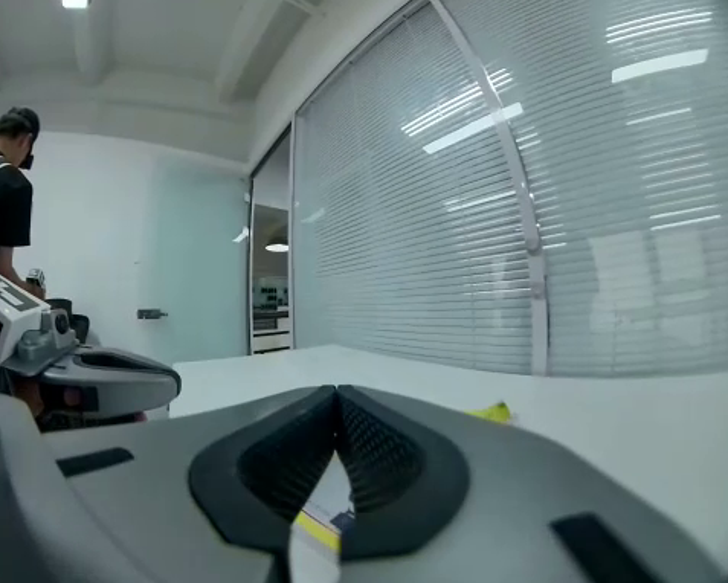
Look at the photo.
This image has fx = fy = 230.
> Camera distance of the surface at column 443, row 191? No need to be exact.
61 centimeters
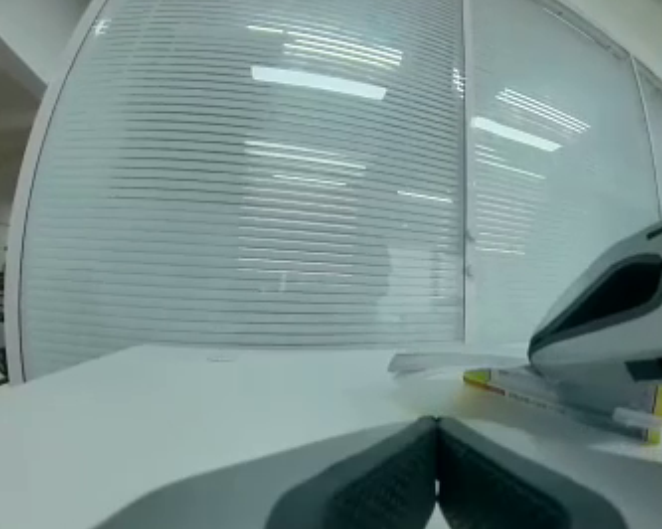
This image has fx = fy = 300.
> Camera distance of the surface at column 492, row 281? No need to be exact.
69 centimeters
